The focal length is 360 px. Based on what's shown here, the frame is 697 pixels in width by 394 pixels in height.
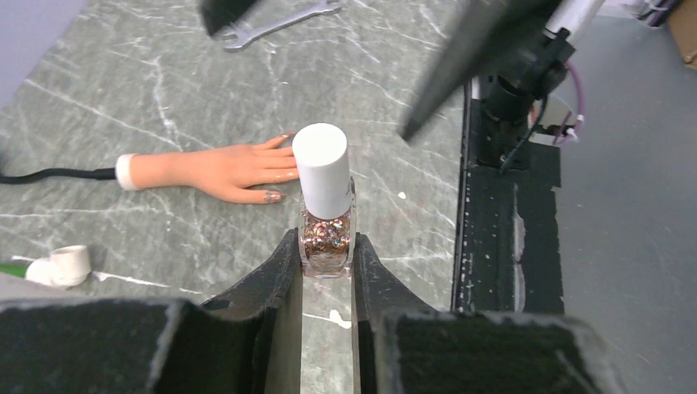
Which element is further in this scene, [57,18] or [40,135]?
[57,18]

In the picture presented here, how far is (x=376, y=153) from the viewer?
0.501m

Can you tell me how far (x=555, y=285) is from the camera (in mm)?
410

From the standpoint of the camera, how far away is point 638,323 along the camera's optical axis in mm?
393

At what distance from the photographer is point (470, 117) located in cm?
51.9

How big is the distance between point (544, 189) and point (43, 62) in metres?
0.812

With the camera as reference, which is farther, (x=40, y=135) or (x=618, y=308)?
(x=40, y=135)

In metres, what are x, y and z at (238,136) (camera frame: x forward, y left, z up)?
(0.517, 0.159, 0.091)

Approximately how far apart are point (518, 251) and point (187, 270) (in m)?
0.403

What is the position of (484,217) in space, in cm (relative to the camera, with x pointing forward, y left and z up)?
(45.2, -17.5, -2.3)

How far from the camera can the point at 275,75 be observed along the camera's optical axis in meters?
0.570

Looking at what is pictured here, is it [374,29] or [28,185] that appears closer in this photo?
[28,185]

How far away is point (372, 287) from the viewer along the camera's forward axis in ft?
0.292

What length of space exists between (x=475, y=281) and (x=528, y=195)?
139 mm

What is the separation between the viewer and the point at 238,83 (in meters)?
0.564

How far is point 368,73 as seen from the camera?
0.569 meters

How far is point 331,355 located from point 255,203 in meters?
0.444

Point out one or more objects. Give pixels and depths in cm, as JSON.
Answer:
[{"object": "counter", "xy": [164, 82], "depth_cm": 56.7}, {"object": "bottle", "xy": [326, 238], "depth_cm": 11.5}, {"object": "silver spanner", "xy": [279, 20], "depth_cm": 62.5}, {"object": "white cap", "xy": [321, 168], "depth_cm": 9.5}, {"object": "black stem", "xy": [49, 173], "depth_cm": 47.3}, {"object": "nails", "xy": [272, 196], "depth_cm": 45.4}]
